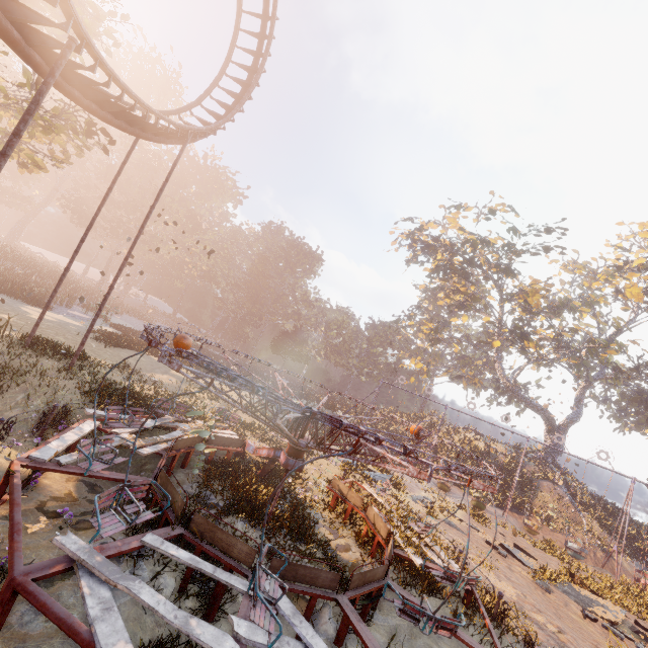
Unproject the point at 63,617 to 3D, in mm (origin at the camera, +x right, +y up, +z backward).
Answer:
(-3189, -3585, -3963)

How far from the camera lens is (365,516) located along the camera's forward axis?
427 inches

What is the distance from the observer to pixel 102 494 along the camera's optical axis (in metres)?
4.83

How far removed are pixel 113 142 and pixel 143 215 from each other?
4383 centimetres

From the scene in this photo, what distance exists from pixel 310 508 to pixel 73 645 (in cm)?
767

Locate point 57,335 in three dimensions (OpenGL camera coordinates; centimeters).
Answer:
(-1532, -67, -1861)

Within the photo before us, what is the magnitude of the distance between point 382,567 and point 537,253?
2947 centimetres

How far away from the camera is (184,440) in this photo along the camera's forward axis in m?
10.1

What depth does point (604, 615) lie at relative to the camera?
43.5ft

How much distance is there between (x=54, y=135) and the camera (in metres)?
21.4

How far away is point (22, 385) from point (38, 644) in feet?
32.1

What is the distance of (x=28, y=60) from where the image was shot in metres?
7.61

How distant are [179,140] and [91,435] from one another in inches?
534

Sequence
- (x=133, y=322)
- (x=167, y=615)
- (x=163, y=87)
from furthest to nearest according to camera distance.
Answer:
(x=163, y=87), (x=133, y=322), (x=167, y=615)

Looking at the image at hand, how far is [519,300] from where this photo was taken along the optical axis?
34.8 metres

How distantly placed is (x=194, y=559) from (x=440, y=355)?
2117 inches

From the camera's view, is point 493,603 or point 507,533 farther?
point 507,533

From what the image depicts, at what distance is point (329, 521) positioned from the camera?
11.0 m

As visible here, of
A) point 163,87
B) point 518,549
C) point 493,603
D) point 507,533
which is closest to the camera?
point 493,603

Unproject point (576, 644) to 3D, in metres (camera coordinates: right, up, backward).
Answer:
(7.56, -9.59, -9.70)

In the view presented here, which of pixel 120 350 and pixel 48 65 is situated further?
pixel 120 350

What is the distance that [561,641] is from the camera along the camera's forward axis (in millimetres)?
9523

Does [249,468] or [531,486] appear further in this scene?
[531,486]
